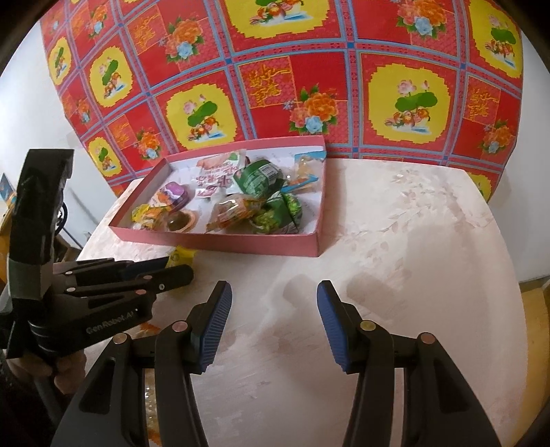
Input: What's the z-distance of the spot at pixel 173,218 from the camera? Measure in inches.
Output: 9.1 in
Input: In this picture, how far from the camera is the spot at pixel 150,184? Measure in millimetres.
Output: 306 mm
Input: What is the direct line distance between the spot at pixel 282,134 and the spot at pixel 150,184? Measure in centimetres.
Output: 23.1 cm
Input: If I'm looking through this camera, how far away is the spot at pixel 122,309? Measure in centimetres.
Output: 8.7 cm
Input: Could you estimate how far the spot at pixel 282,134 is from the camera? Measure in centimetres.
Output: 27.3 cm
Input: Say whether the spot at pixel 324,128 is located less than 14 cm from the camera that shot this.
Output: no
